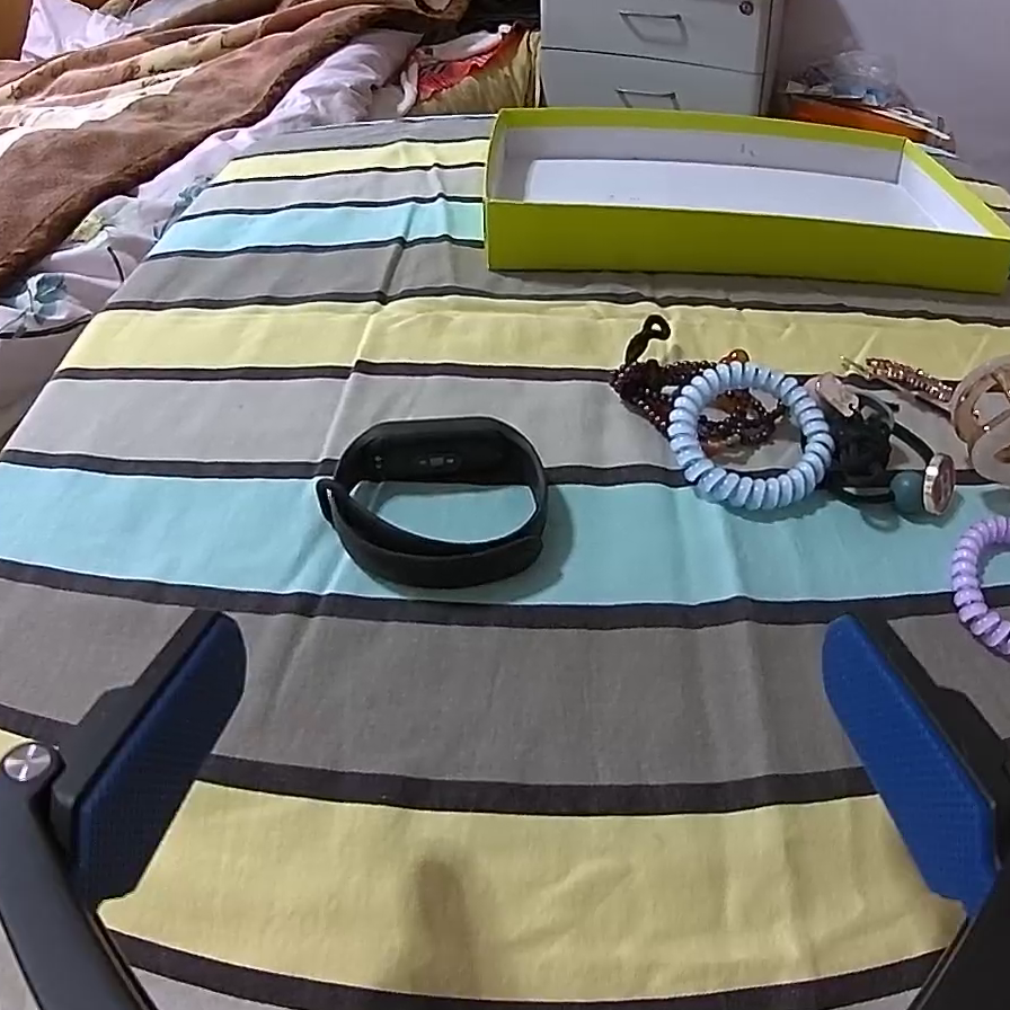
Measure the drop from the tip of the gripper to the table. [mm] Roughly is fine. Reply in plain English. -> The tips are 44 millimetres up.
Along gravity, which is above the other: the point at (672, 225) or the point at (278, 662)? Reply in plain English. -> The point at (672, 225) is higher.
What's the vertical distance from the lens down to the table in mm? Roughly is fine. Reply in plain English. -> The camera is at 156 millimetres.
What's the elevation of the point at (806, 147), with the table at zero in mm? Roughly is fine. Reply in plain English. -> Its height is 19 millimetres.
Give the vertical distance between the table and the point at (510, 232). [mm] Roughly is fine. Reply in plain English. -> It's 20 millimetres up.
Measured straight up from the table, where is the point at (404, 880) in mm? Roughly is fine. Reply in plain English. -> It's 0 millimetres up.
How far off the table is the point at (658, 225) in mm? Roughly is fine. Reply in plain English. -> It's 26 millimetres up.
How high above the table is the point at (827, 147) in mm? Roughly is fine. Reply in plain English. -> Its height is 20 millimetres.
